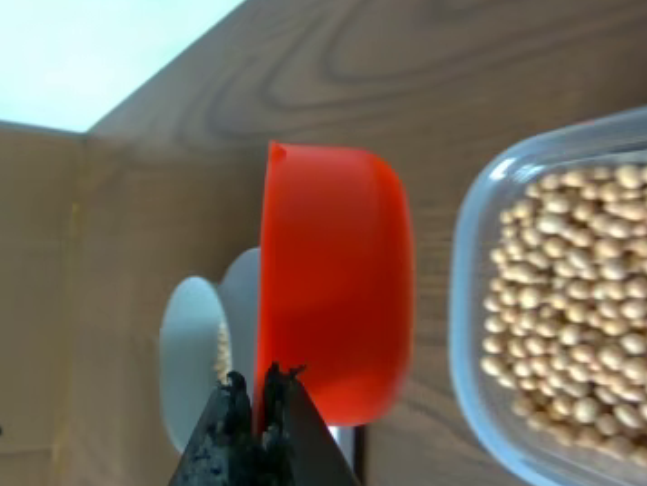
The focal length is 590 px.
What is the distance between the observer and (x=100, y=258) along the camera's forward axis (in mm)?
915

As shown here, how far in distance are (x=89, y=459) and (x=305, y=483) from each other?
95.1 cm

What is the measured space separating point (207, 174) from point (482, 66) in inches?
13.51

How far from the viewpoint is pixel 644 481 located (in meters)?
0.189

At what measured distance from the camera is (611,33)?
0.869 ft

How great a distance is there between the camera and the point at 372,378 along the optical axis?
117 millimetres

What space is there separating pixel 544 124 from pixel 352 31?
0.175m

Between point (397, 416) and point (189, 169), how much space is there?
38.7 cm

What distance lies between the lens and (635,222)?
7.77 inches

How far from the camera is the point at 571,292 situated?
0.209m

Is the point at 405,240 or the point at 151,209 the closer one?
the point at 405,240

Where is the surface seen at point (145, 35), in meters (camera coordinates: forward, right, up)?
(0.642, -0.203, 0.238)

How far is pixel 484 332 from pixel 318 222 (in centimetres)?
13.2

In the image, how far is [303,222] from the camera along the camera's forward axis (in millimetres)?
114

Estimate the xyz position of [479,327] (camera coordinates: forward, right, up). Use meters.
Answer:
(0.227, 0.056, -0.031)

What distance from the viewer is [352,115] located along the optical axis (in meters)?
0.405

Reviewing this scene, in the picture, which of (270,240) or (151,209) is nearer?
(270,240)

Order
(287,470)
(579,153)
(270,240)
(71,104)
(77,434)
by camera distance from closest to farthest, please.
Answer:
(287,470), (270,240), (579,153), (71,104), (77,434)

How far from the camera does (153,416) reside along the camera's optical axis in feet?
2.205

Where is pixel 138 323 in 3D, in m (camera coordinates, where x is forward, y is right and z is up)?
(0.739, -0.239, -0.104)

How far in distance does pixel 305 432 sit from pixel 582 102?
0.245 metres

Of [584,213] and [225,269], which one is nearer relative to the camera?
[584,213]

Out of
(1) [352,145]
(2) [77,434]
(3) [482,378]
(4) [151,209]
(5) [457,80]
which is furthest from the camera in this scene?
(2) [77,434]
